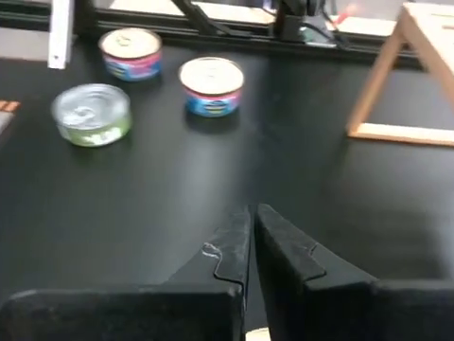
- In this picture, how far from the camera is the tin @ (130, 45)?
- Approx. 17.9 inches.
- How wide do my fingers need to spread to hold the can @ (211, 76)?
- Approx. 2.9 inches.
- For my lab report, what is the width of the tin @ (130, 45)?
- Approx. 3.3 inches.
